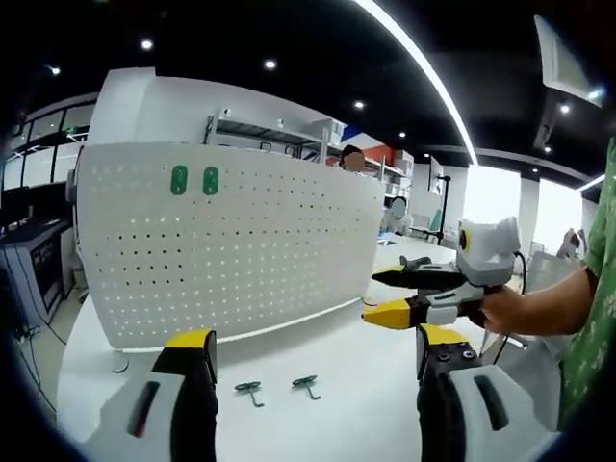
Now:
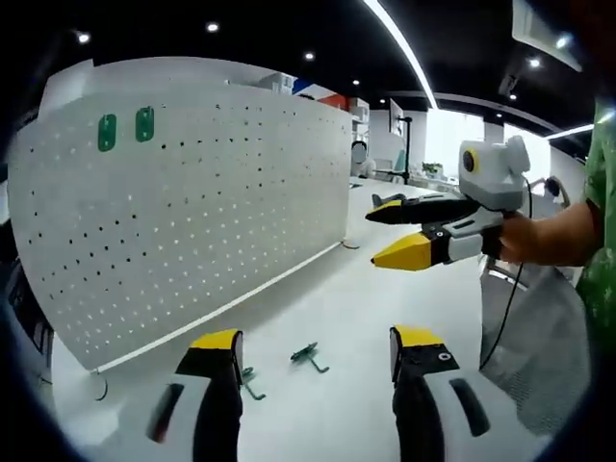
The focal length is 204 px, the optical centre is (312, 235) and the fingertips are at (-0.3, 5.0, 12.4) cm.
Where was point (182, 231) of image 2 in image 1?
[228, 269]
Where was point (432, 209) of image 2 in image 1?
[428, 278]
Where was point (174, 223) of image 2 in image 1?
[224, 262]
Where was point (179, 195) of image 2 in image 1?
[230, 241]
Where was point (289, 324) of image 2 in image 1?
[298, 358]
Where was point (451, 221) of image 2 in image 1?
[437, 292]
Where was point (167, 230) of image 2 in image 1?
[217, 266]
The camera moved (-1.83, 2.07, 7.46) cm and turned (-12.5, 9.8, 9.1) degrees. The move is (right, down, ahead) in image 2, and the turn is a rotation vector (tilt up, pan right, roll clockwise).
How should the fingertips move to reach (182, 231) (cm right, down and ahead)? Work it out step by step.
In image 1: (228, 269)
Lens distortion: too large to triangulate
Depth by eye ≈ 23.9 cm
Right of the camera ≈ -17.9 cm
Down from the camera ≈ -0.6 cm
From the fingertips = (right, down, depth) - fingertips = (-17.9, -0.6, 23.9) - (-0.3, 5.0, 12.4) = (-17.6, -5.6, 11.5) cm
Between the fingers? no
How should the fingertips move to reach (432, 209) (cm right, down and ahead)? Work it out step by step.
In image 1: (428, 278)
Lens distortion: large, but it mostly cancels out here
With the camera's turn undone = (428, 278) rotated by (12.5, -9.8, -9.1) degrees = (386, 217)
Parallax in x = 386 - 432 = -46 px
Pixels from centre = 386 - 312 = 74 px
Depth = (focal length * move right - pixels from centre * move ahead) / parallax = (204 * (-1.83) - 74 * 7.46) / (-46) = (-373.32 - 552.04) / (-46) = -925.36 / (-46) = 20.1 cm
Right of the camera ≈ 13.6 cm
Down from the camera ≈ -3.0 cm
From the fingertips = (right, down, depth) - fingertips = (13.6, -3.0, 20.1) - (-0.3, 5.0, 12.4) = (13.9, -8.0, 7.7) cm
Between the fingers? no
